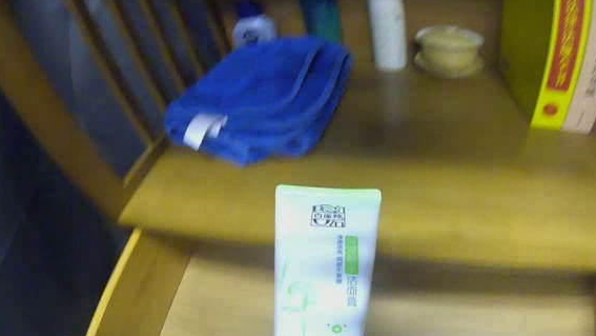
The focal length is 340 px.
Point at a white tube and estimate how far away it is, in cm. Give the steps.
Position in the image: (324, 301)
Edge pixels: (273, 322), (364, 326)
Span in the image = sqrt((364 - 273)^2 + (326 - 322)^2) = 91 px
True span ≈ 3.2 cm
Depth = focal length * true span / span in the image = 340 * 3.2 / 91 = 12.0 cm
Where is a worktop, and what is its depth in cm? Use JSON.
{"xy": [455, 184], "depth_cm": 34.2}
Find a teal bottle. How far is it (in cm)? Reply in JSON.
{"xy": [319, 1], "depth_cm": 42.1}
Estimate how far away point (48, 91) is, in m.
0.23
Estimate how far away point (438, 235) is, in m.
0.31
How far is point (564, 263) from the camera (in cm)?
26.5
